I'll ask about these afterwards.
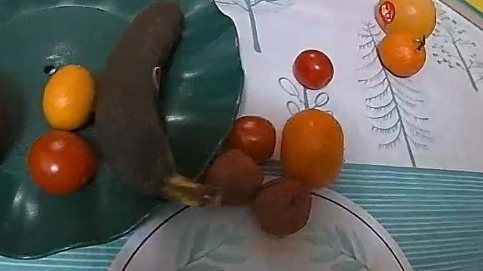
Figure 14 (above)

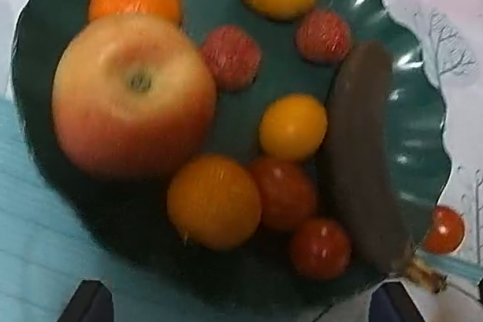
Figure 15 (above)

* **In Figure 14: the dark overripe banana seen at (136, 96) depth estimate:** 19.9 cm
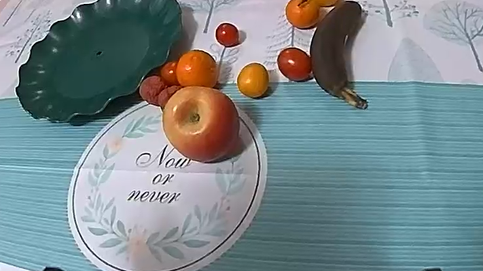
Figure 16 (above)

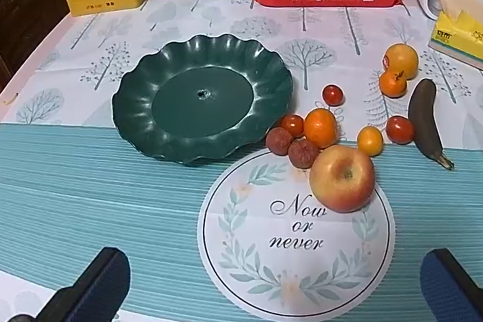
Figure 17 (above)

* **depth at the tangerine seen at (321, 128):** 38.4 cm
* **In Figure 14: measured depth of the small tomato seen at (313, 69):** 25.3 cm
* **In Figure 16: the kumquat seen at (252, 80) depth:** 38.8 cm
